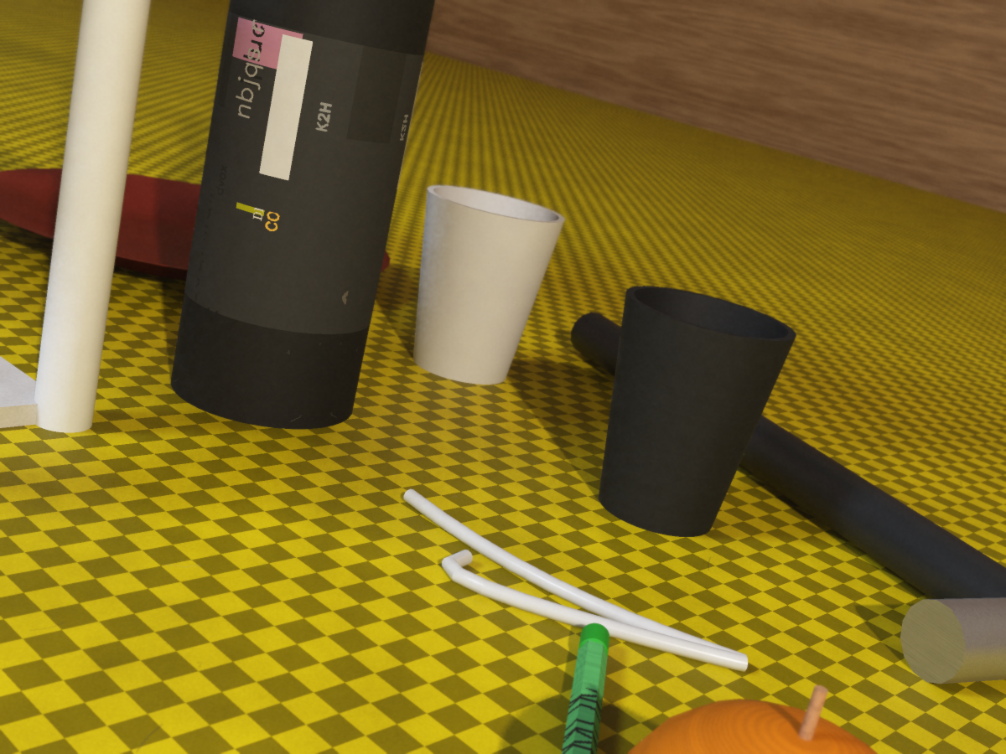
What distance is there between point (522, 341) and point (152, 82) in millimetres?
956

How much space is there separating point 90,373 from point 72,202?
0.200ft

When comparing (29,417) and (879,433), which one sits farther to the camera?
(879,433)

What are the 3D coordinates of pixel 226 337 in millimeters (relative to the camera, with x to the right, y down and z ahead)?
(-106, -15, 474)

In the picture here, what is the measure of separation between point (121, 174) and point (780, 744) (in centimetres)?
29.4

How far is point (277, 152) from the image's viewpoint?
1.483 ft

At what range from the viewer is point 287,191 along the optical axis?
1.495 feet

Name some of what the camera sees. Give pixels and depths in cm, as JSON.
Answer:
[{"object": "cup", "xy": [685, 405], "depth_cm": 44.8}]

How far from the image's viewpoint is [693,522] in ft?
1.54

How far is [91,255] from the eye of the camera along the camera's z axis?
417mm

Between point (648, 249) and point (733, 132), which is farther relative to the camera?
point (733, 132)

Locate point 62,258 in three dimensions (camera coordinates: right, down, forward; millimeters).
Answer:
(-149, -40, 416)

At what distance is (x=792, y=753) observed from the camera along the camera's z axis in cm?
22.2

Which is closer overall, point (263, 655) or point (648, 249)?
point (263, 655)

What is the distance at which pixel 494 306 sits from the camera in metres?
0.58

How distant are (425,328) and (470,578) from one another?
231mm

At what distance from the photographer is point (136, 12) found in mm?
397

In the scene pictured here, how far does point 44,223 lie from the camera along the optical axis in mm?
678
